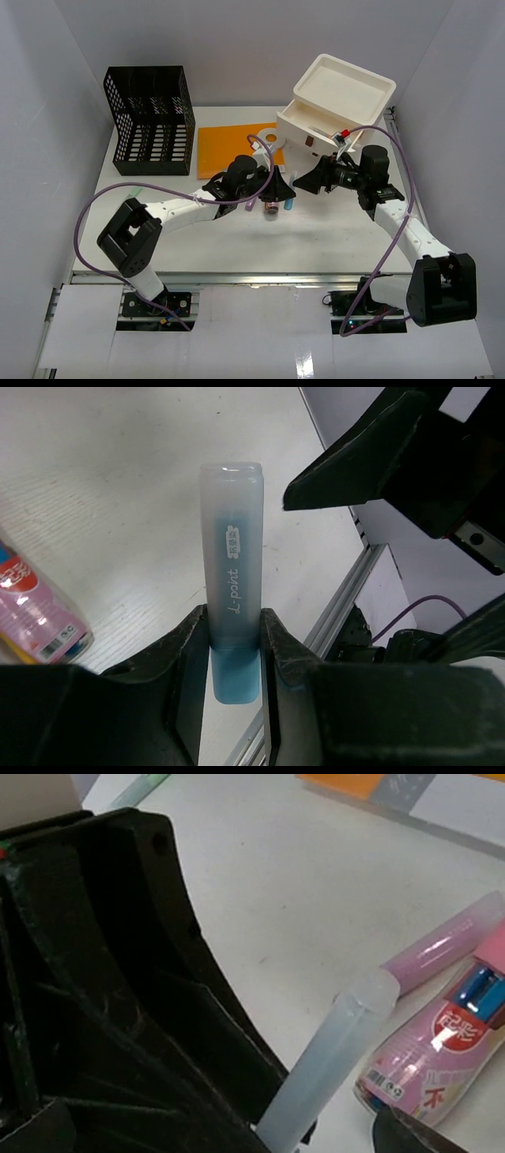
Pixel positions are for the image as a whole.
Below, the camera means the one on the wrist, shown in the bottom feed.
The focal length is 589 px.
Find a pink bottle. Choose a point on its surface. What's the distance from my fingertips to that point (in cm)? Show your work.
Where the fingertips would meet: at (222, 1117), depth ≈ 14.9 cm
Pink bottle: at (472, 1021), depth ≈ 28.5 cm
Ahead = object depth − fingertip depth = 28.5 − 14.9 = 13.6 cm
Right of the fingertips ≈ 11.6 cm
Down from the fingertips ≈ -3.1 cm
Total distance = √(ahead² + right² + down²) = √(13.6² + 11.6² + (-3.1)²) = 18.1 cm
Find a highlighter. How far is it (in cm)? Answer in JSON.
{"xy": [325, 1077], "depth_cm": 17.6}
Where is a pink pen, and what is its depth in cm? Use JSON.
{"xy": [435, 947], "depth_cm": 34.0}
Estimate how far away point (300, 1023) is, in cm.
40.5
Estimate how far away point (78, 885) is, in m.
0.165
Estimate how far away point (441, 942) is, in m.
0.338
